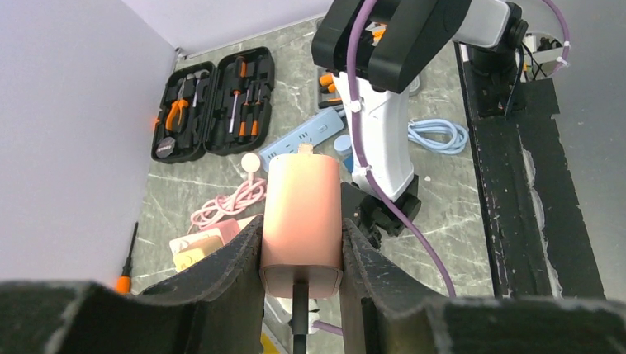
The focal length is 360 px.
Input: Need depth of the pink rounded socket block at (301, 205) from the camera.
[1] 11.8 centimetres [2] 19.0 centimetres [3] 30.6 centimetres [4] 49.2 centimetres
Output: [1]
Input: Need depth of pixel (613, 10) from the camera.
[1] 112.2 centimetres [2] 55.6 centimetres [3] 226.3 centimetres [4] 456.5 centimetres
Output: [2]
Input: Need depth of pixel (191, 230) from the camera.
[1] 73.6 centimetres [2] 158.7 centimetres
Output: [1]
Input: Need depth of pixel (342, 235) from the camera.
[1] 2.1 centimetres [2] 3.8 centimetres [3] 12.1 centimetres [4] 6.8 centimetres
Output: [3]
